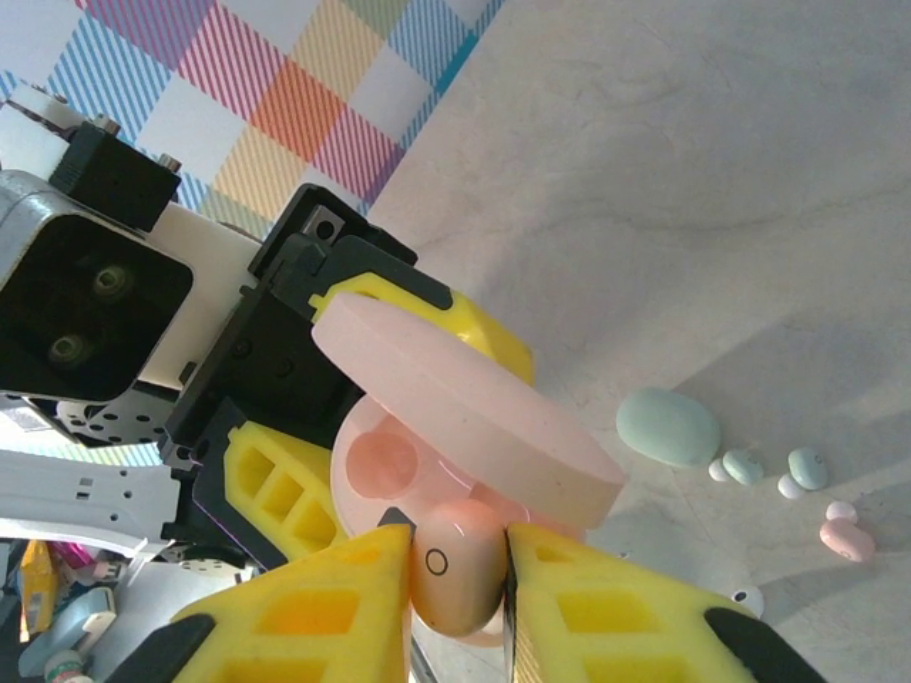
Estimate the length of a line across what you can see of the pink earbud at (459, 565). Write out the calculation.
Actual span ≈ 2.0 cm
Endpoints: (459, 501), (459, 636)
Apparent span = 636 − 501 = 135 px
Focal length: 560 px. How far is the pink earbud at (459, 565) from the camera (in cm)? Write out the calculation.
Distance = focal length × actual span / apparent span = 560 × 2.0 / 135 = 8.3 cm
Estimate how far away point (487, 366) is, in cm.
9.2
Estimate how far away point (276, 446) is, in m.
0.139
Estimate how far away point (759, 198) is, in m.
0.363
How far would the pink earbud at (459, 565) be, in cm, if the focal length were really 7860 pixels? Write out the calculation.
Distance = focal length × actual span / apparent span = 7860 × 2.0 / 135 = 116.4 cm
